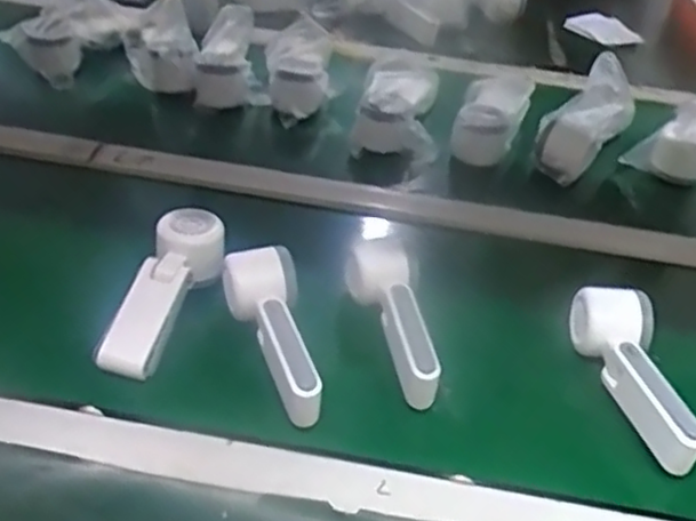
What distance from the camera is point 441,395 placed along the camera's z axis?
62.4cm

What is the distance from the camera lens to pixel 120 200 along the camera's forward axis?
779mm

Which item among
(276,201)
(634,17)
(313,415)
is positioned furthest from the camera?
(634,17)

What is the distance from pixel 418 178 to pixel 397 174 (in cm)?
2.6

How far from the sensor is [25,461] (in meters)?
0.529

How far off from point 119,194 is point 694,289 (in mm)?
659

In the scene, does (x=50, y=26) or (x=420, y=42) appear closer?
(x=50, y=26)

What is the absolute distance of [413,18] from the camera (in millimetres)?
1011

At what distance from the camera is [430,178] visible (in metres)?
0.869

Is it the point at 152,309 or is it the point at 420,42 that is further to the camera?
the point at 420,42

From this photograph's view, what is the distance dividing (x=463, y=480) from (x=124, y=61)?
594 mm

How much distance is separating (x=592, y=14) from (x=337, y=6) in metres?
0.422

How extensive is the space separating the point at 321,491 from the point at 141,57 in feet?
1.712

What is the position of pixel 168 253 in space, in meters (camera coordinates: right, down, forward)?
(-0.143, -0.006, 0.634)

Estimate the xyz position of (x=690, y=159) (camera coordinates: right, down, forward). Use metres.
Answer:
(0.367, -0.108, 0.845)

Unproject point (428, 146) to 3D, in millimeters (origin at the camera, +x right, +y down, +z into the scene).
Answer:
(86, -122, 849)

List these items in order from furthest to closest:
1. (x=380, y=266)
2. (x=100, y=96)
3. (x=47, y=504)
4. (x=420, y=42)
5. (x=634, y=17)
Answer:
(x=634, y=17), (x=420, y=42), (x=100, y=96), (x=380, y=266), (x=47, y=504)

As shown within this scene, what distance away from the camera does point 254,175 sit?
0.757m

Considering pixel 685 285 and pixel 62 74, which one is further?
pixel 685 285

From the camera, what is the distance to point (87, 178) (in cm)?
75.6

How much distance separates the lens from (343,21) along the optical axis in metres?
0.978

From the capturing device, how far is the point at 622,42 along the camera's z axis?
1185 millimetres

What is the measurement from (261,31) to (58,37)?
215 millimetres
